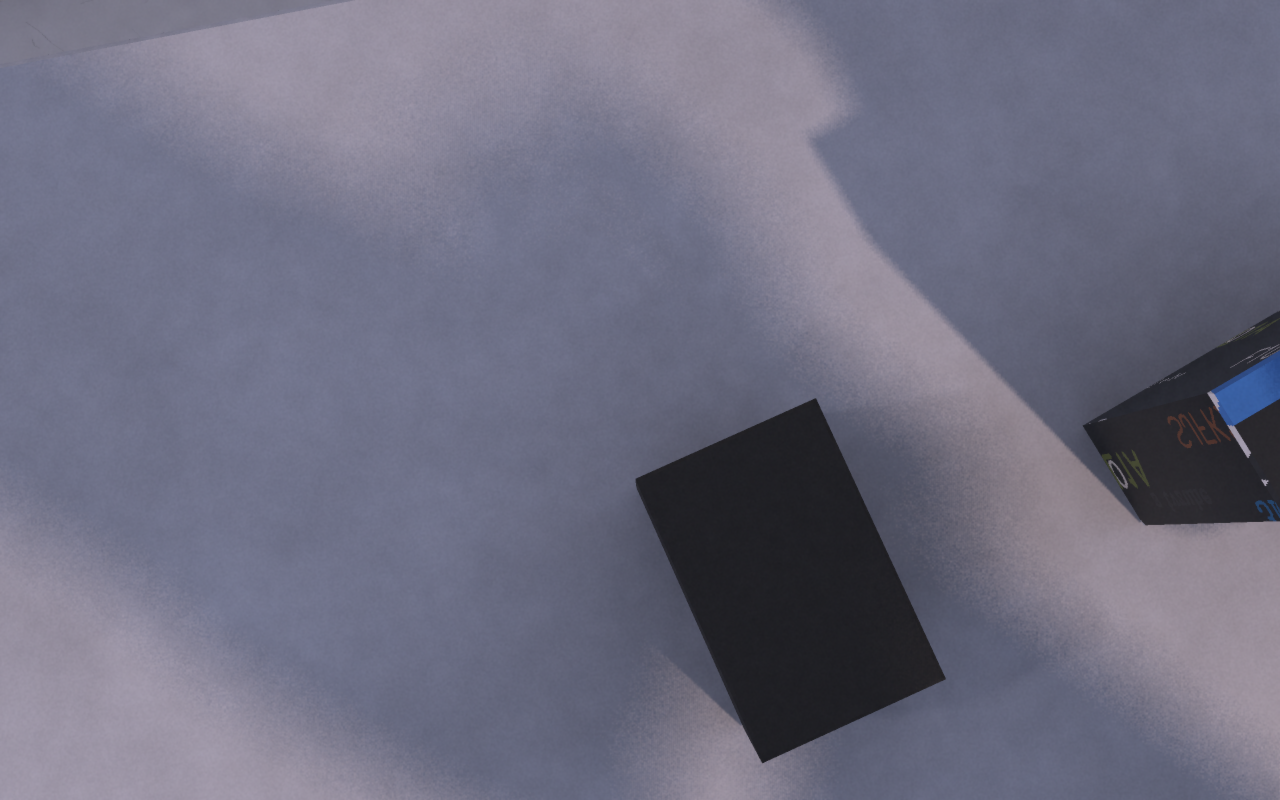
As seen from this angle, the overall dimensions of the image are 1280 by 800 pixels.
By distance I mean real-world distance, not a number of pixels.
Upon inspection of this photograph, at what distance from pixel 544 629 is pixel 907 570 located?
8.8 centimetres

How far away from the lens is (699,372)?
0.33m

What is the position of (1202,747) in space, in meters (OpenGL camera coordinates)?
(0.133, -0.082, -0.323)

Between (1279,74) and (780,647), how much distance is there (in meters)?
0.20

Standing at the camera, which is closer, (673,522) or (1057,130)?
(673,522)

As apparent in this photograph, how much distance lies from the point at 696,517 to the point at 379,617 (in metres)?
0.09

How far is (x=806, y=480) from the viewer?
27.8 cm

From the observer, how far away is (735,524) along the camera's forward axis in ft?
0.91

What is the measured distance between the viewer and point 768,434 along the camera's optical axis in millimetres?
279

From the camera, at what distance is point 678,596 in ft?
1.07

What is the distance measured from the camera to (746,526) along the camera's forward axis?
27.7cm

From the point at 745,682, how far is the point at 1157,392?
11.7 centimetres

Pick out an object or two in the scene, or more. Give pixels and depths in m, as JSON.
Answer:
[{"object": "box", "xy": [788, 580], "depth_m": 0.276}]

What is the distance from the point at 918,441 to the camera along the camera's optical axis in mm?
331

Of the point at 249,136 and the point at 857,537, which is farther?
the point at 249,136

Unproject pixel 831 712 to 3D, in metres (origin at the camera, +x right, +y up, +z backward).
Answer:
(0.038, -0.063, -0.273)

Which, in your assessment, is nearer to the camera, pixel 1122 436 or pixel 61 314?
pixel 1122 436

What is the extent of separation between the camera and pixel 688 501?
0.28 metres
